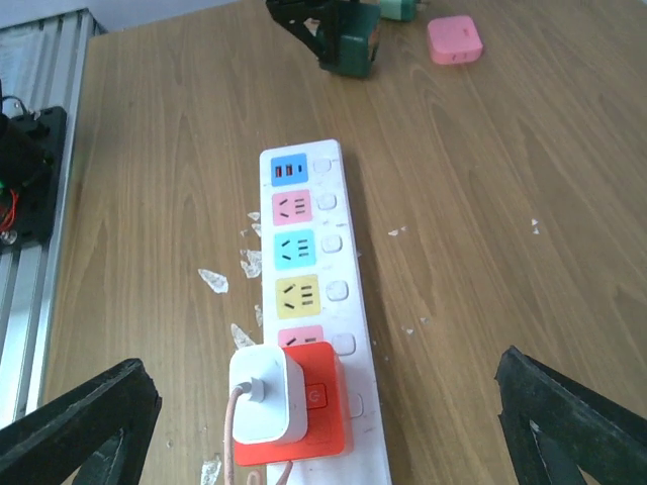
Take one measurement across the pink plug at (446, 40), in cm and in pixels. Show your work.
Real span ≈ 5.7 cm
Endpoints: (429, 43), (479, 37)
Span in pixels = √((479 - 429)² + (43 - 37)²) = 50 px
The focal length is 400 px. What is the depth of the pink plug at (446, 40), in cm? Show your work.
Distance = focal length · real span / span in pixels = 400 · 5.7 / 50 = 45.6 cm
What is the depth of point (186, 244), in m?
0.379
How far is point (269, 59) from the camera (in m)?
0.497
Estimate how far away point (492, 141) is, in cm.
39.6
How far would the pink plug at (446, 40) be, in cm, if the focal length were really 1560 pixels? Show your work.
Distance = focal length · real span / span in pixels = 1560 · 5.7 / 50 = 177.8 cm
